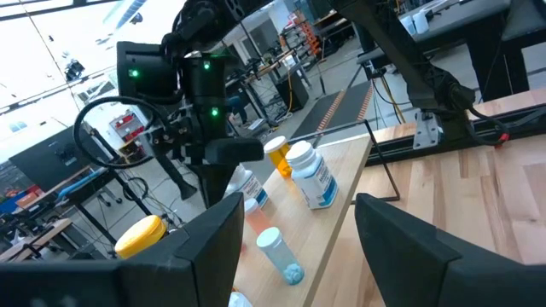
Which one, the yellow cap @ column 145, row 233 or the white bottle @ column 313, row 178, is closer to the gripper's fingertips? the yellow cap
Which direction, right or left, gets the white cap @ column 270, row 238 over to the yellow cap @ column 145, row 233? left
Given the white cap @ column 270, row 238, is the white bottle down or up from it in the picture? up
